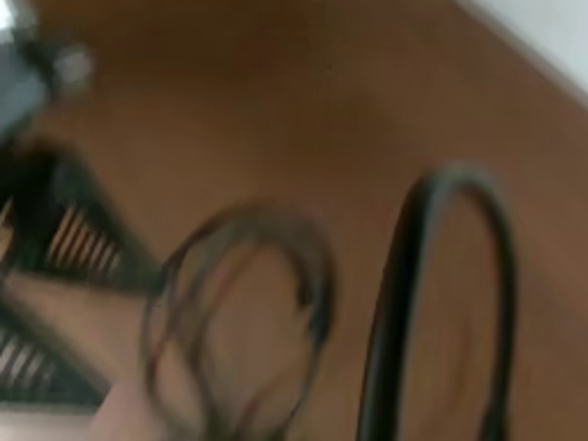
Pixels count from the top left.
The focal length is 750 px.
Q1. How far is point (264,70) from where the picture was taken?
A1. 30.5 in

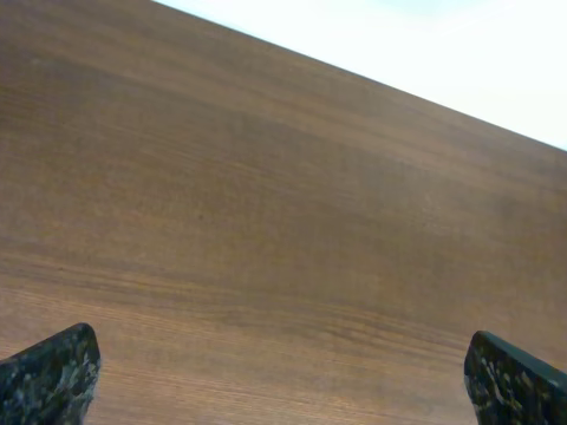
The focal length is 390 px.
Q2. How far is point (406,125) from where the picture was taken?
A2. 23.8 in

